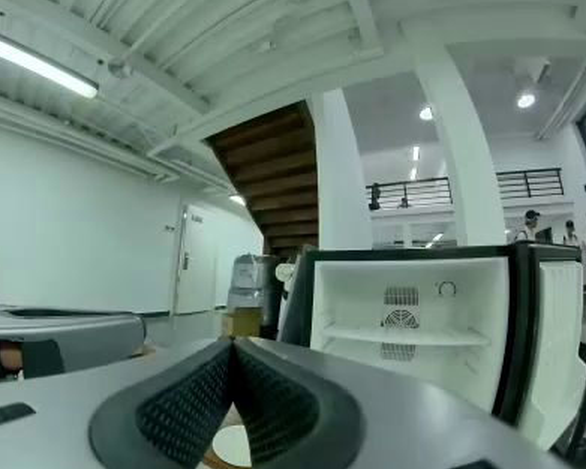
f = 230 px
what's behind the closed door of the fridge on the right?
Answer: the fridge door isn't closed, it's standing open.
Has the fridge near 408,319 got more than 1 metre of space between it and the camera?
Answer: Nope
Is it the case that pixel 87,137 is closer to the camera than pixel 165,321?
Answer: Yep
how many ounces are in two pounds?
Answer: there are 32 ounces in two pounds.
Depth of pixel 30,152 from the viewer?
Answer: About 1.50 metres
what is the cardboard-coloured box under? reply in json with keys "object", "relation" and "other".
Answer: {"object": "cardboard-coloured box", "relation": "under", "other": "grey containers"}
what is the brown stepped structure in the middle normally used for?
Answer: walking between floors
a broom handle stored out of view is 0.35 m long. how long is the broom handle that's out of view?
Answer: the broom handle is 0.35 m long.
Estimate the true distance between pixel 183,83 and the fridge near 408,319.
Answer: About 2.64 metres
